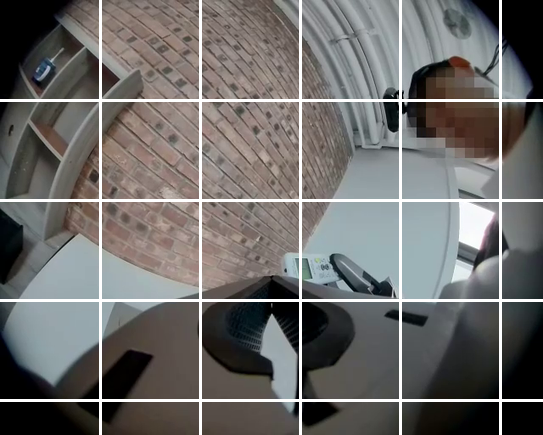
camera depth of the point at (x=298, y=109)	25.8 inches
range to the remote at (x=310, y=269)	6.6 inches
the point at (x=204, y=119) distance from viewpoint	15.5 inches
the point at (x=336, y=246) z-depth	37.9 inches
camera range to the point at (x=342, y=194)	45.7 inches
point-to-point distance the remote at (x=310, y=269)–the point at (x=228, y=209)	18.9 inches
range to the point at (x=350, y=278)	6.6 inches
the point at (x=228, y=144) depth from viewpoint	19.0 inches
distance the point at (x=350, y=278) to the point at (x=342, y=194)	46.7 inches
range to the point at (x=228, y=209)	22.3 inches
